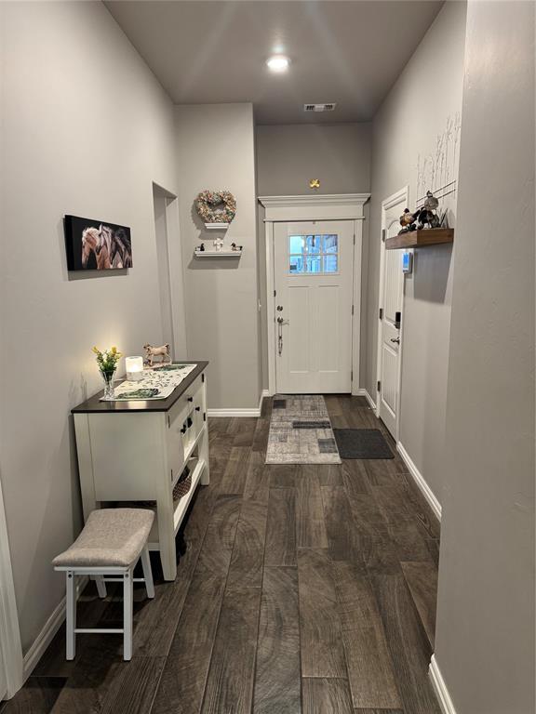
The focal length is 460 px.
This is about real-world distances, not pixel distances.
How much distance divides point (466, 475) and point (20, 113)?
2.00 metres

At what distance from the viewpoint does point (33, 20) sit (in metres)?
1.82

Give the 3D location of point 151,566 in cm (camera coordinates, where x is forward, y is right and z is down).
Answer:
(232, -58, 105)

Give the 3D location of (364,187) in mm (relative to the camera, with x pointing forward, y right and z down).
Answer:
(4926, 1022, -1801)

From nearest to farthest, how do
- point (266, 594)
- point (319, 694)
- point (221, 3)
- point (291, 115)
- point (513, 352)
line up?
point (513, 352), point (319, 694), point (266, 594), point (221, 3), point (291, 115)

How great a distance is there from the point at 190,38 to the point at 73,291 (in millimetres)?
1930

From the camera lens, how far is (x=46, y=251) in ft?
6.26

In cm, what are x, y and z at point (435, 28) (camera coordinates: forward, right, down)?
(275, 99, -195)

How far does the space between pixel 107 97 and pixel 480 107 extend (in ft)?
7.00

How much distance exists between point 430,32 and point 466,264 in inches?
90.9

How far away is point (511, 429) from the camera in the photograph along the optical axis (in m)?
1.06

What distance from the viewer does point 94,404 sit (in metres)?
2.17

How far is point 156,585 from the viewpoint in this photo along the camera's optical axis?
2240 mm

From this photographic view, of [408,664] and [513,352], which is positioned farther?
[408,664]

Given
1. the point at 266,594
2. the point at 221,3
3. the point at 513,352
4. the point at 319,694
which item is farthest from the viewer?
the point at 221,3

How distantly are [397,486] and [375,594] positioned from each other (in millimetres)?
1141

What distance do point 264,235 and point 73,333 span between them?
10.7 feet

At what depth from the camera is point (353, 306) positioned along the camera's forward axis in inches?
204

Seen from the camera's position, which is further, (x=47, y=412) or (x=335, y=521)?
(x=335, y=521)

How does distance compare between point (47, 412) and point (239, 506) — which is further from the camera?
point (239, 506)

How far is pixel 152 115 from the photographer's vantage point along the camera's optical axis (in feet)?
11.3

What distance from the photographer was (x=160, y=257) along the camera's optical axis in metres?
4.31

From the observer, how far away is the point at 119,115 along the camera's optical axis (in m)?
2.76
